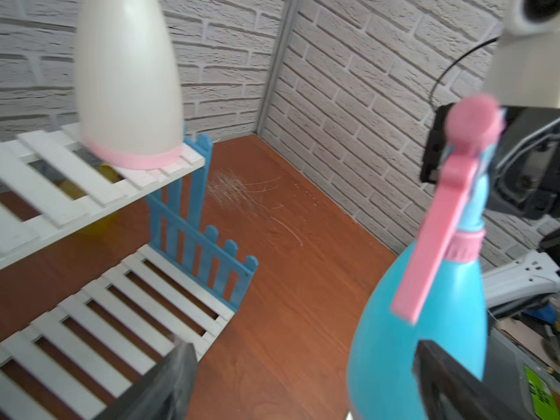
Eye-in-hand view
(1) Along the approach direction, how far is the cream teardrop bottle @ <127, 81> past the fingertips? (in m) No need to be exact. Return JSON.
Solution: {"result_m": 0.14}
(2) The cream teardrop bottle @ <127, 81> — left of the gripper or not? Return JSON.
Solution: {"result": true}
